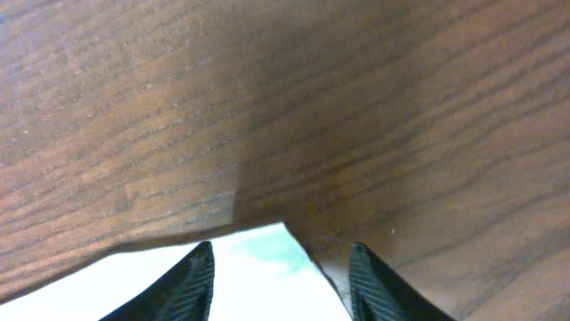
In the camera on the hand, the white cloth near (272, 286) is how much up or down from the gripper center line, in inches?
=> 0.9 inches down
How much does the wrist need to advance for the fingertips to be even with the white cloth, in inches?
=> 0.4 inches
